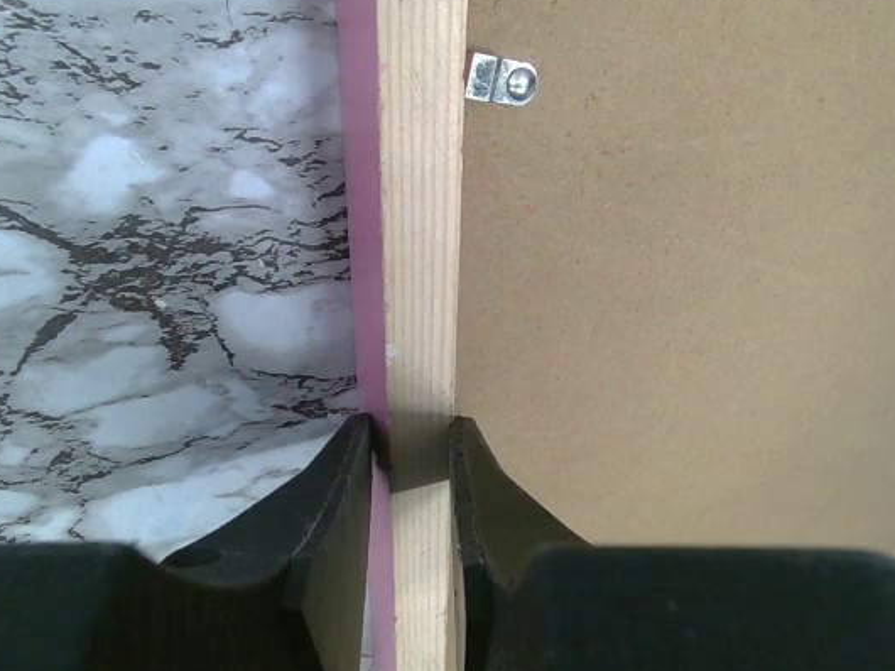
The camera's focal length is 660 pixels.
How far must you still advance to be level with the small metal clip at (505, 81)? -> About 1.5 inches.
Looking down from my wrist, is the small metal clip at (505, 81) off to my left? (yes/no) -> No.
